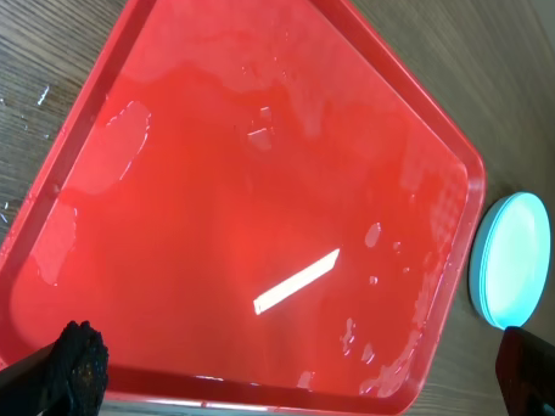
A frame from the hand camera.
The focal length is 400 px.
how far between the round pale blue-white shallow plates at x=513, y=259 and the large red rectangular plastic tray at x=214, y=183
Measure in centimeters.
46.7 cm
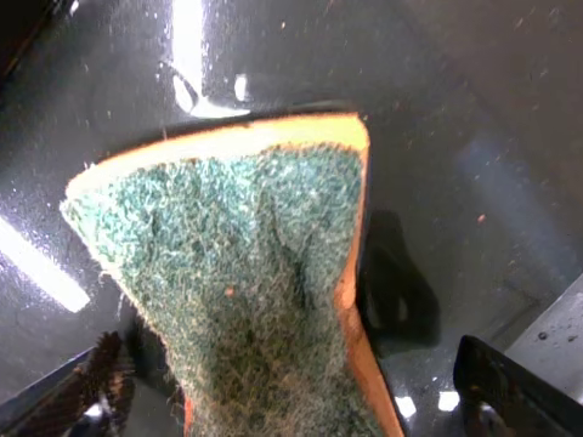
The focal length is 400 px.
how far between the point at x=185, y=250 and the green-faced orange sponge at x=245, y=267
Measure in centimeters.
1.1 cm
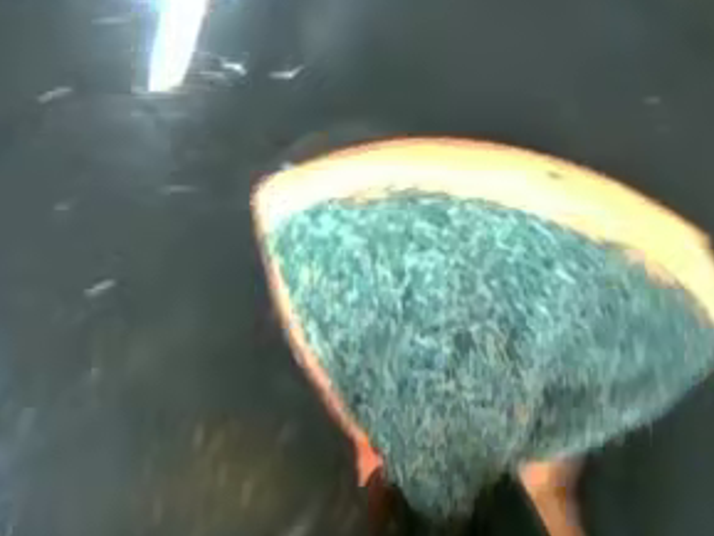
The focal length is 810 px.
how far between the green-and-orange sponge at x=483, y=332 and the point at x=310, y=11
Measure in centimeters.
5.0 cm
